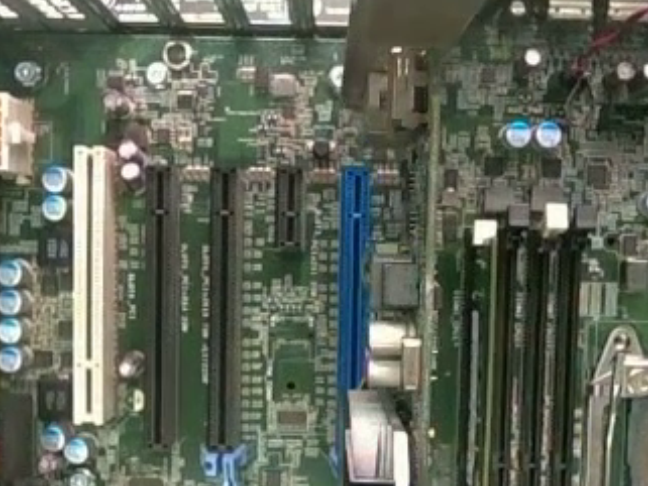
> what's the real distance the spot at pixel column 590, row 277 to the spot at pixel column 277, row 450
116 millimetres
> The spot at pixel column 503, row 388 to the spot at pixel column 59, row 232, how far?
151 millimetres
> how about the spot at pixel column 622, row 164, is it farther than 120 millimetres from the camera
yes
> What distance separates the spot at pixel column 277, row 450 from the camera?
256 millimetres
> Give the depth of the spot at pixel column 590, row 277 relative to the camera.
255 millimetres
